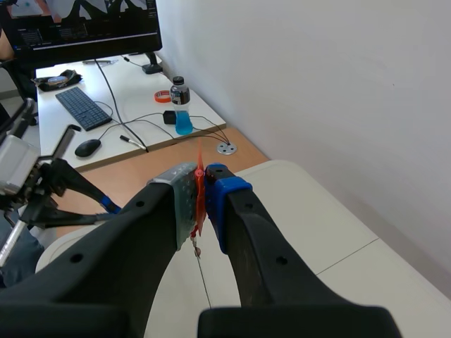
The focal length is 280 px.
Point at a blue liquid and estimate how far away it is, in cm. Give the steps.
Position in the image: (184, 126)
Edges: (184, 110), (184, 134)
Apparent span = 134 - 110 = 24 px
Real span ≈ 9.4 cm
Distance = focal length · real span / apparent span = 280 · 9.4 / 24 = 109.7 cm
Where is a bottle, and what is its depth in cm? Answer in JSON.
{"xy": [180, 98], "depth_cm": 99.4}
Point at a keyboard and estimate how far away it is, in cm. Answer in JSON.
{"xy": [88, 114], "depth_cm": 118.3}
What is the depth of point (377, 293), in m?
0.41
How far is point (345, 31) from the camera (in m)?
0.57
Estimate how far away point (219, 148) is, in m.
1.04
